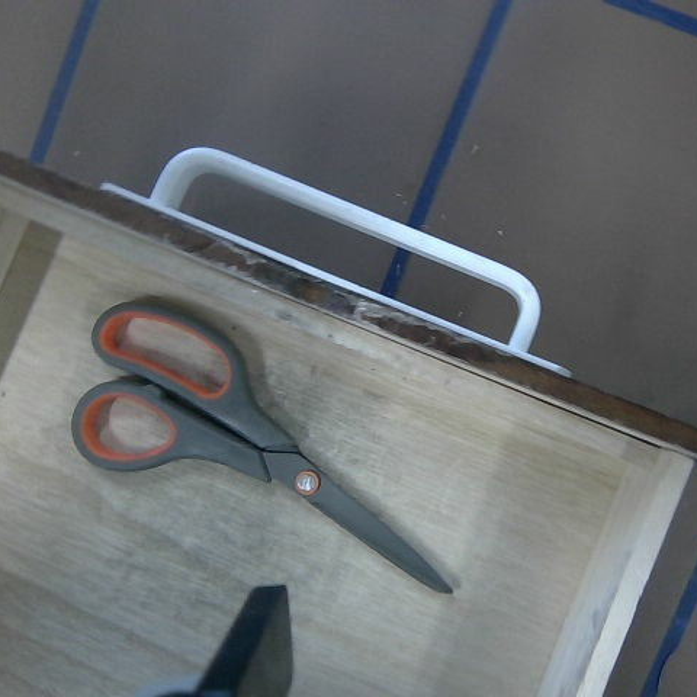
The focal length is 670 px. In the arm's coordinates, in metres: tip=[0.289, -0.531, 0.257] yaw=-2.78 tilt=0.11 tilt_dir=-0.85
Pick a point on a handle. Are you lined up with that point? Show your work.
Handle: at (154, 341)
Spot straight below the gripper: (483, 479)
Error right in the image ~ -0.149 m
Error up in the image ~ 0.066 m
Image right, in the arm's axes = (cos(yaw), sin(yaw)) = (cos(-2.78), sin(-2.78)) = (-0.935, -0.354)
Image up, in the arm's axes = (-sin(yaw), cos(yaw)) = (0.354, -0.935)
Move = error right * image right + error up * image up = -0.149 * (-0.935, -0.354) + 0.066 * (0.354, -0.935) = (0.163, -0.009) m
New position = tip + move = (0.289, -0.531) + (0.163, -0.009) = (0.452, -0.540) m
Length of the move = sqrt(0.163**2 + (-0.009)**2) = 0.163 m
Lined up (within 0.02 m)? 0.163 >= 0.02, so no
